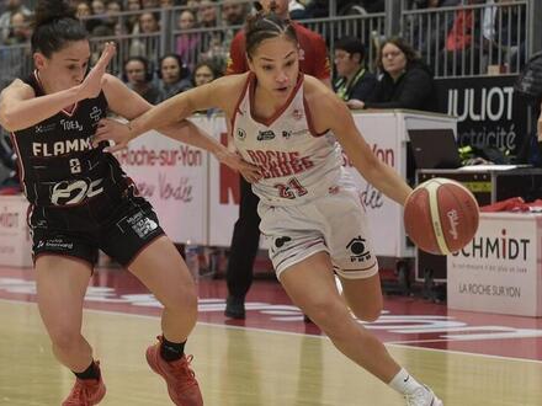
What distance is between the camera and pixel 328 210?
5.75 m

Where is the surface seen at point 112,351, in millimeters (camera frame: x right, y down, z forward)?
(-911, 855, 7948)

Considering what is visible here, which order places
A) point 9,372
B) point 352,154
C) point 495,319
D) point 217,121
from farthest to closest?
point 217,121 > point 495,319 > point 9,372 > point 352,154

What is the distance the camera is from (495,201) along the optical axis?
10.7 metres

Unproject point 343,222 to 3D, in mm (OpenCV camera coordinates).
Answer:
(300, 80, 5778)

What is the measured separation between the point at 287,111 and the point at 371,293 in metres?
0.87

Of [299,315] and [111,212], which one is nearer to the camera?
[111,212]

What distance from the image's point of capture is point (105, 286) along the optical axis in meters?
12.5

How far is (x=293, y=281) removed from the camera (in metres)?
5.61

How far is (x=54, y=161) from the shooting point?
5615mm

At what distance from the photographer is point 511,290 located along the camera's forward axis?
10100mm

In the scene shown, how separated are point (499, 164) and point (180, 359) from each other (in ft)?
21.2

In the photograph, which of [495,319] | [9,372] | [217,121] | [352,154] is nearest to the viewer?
[352,154]

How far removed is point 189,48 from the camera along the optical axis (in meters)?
15.5

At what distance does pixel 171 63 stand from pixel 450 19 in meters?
2.79

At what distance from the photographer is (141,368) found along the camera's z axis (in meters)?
7.25

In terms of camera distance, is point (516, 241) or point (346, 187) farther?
point (516, 241)

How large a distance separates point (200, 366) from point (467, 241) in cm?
236

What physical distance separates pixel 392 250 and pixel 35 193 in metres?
5.72

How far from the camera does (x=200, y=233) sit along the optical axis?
1287 centimetres

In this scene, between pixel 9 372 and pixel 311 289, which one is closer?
pixel 311 289

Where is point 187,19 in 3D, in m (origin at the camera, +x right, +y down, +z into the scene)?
(-0.93, -2.06, 15.49)

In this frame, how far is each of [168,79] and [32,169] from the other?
8299 mm
